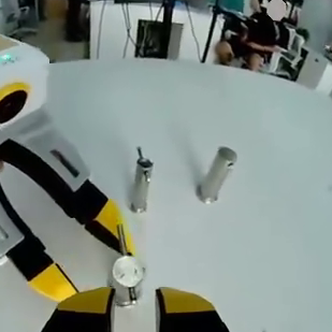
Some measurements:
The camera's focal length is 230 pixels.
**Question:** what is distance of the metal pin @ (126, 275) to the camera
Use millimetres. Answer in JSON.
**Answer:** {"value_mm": 116}

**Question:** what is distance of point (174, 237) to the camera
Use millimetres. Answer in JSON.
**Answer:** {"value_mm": 209}

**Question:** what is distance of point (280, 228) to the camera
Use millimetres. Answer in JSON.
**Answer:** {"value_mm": 242}

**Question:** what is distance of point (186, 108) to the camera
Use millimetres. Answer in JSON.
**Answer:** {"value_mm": 380}

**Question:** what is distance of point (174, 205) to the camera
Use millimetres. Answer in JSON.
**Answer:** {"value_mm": 236}

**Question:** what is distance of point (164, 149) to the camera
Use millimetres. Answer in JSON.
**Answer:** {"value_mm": 293}

